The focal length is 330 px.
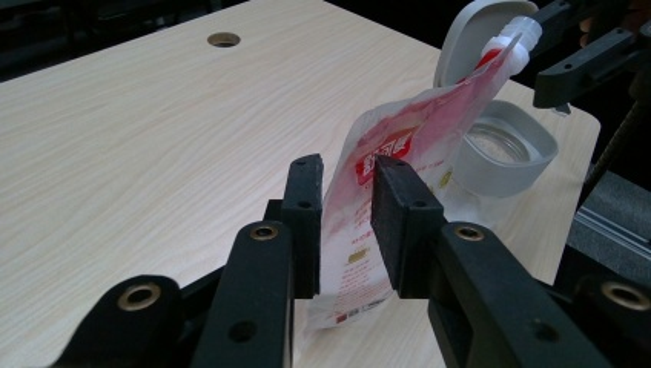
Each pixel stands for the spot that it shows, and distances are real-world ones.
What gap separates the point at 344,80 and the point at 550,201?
0.293m

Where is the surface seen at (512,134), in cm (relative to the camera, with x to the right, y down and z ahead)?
(15.9, -4.3, 28.3)

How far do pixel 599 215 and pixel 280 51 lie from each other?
1278 mm

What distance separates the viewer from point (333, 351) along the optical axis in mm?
238

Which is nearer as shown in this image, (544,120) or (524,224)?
(524,224)

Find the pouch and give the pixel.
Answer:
[399,146]

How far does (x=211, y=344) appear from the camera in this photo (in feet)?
0.159

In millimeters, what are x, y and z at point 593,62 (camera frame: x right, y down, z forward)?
(124, -56, 153)

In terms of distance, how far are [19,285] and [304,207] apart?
0.919 feet

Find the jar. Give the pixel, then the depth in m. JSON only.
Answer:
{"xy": [501, 149], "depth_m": 0.285}

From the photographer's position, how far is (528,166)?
0.239 meters

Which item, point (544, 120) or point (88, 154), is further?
point (544, 120)

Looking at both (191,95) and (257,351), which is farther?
(191,95)

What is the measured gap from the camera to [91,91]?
1.293 feet

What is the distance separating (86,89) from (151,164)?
159 millimetres

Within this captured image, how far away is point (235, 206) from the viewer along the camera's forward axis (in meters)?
0.310

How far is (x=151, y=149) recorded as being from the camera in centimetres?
34.4

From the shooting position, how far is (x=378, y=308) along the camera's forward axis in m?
0.262

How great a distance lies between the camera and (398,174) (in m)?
0.098
